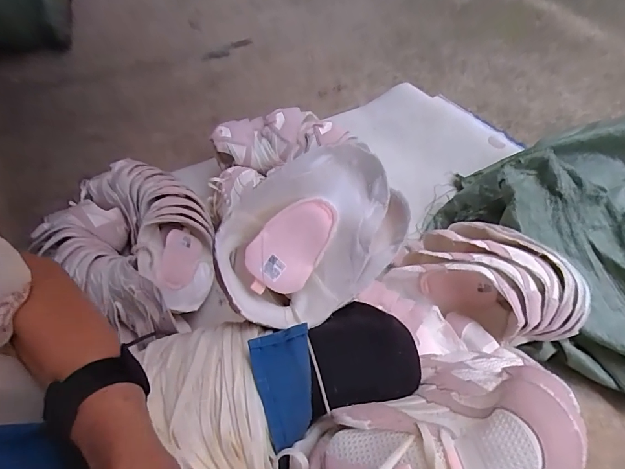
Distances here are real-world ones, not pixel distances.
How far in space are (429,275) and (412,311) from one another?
0.316 feet

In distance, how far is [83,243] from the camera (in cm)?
84.0

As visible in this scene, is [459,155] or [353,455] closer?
[353,455]

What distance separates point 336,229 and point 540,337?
458mm

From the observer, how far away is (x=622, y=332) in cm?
70.8

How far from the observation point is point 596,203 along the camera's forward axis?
0.786 metres

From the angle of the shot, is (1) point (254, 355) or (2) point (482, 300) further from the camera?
(2) point (482, 300)

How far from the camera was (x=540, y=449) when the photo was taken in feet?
0.919

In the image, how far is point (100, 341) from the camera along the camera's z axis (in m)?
0.288

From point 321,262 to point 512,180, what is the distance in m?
0.555

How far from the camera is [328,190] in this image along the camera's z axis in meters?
0.464

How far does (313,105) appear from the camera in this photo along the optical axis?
1.331 metres

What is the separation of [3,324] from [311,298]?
294mm

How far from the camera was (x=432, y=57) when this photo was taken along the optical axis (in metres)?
1.372

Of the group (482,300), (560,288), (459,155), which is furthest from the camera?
(459,155)

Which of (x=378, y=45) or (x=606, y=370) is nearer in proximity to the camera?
(x=606, y=370)

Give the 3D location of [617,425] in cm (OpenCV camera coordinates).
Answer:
(57.6, 36.0, 73.7)

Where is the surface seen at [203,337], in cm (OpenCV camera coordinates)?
(-11.5, 10.8, 41.2)

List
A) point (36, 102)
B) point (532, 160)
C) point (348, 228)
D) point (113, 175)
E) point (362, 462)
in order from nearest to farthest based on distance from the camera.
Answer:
point (362, 462), point (348, 228), point (532, 160), point (113, 175), point (36, 102)

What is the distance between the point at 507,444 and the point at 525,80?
1.394m

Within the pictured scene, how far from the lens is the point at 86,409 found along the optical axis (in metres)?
0.250

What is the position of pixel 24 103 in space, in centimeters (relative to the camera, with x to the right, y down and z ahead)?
(-101.0, -45.8, 137.0)

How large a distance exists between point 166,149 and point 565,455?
128.0 cm
